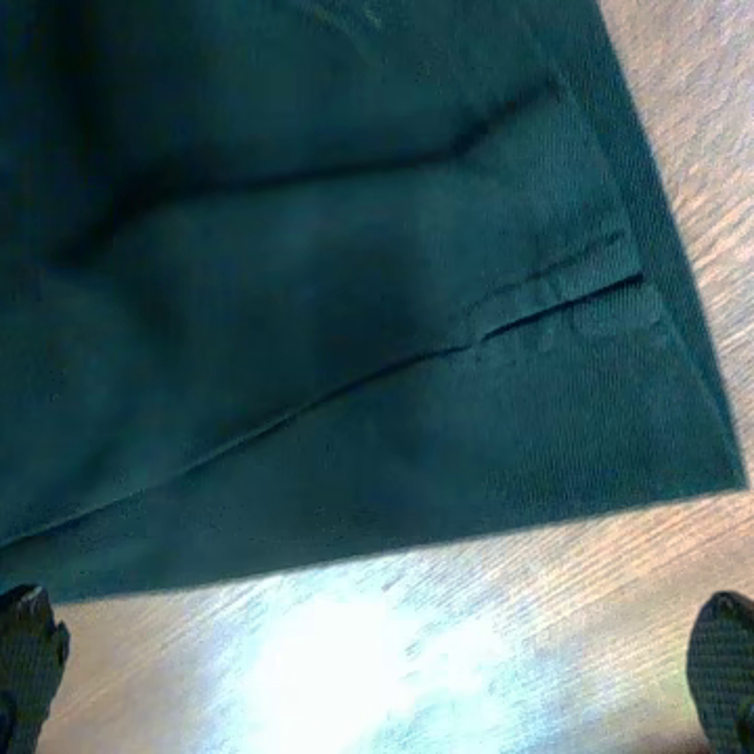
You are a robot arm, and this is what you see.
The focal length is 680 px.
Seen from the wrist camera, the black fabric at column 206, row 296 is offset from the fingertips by 5.0 centimeters to the left.
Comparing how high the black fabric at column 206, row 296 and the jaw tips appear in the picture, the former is higher.
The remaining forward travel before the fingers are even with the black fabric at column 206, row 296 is 11.9 centimeters.
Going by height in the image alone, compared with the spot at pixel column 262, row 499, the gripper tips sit lower.
